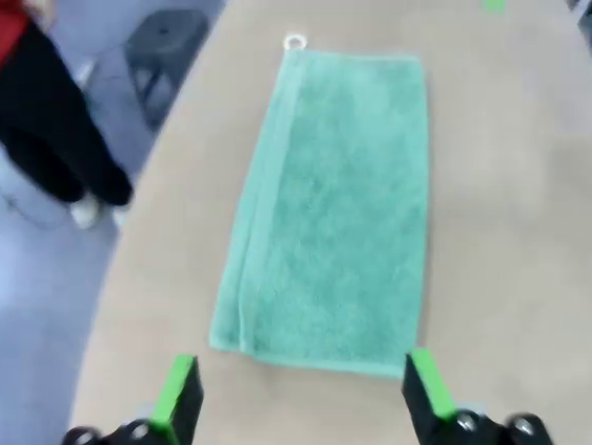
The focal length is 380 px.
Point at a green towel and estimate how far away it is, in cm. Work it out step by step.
Pixel: (320, 288)
Opposite edges: (241, 197), (426, 220)
Span in the image = √((426 − 241)² + (220 − 197)²) = 186 px
Physical span ≈ 18.0 cm
Depth = focal length × physical span ÷ span in the image = 380 × 18.0 ÷ 186 = 36.8 cm
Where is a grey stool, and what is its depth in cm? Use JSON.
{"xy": [162, 47], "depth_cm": 106.7}
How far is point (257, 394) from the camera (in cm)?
30.7
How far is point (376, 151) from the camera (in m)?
0.376
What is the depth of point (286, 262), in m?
0.343
